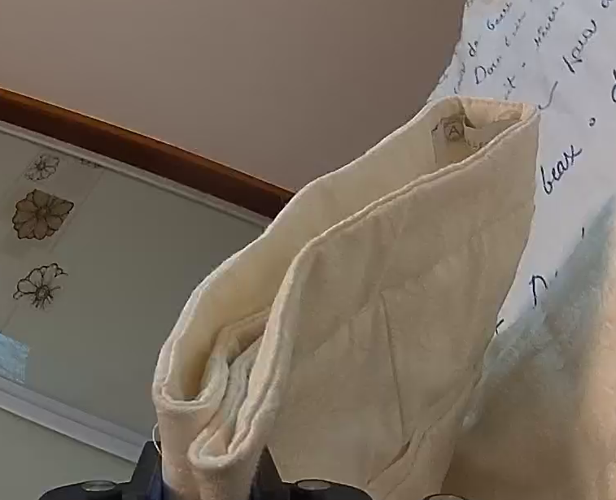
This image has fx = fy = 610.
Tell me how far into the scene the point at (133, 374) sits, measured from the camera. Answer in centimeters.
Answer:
122.3
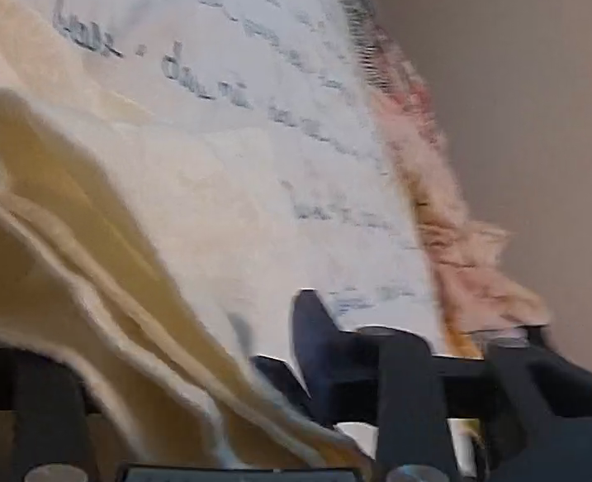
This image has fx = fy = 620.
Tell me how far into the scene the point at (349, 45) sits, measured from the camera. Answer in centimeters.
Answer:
70.7
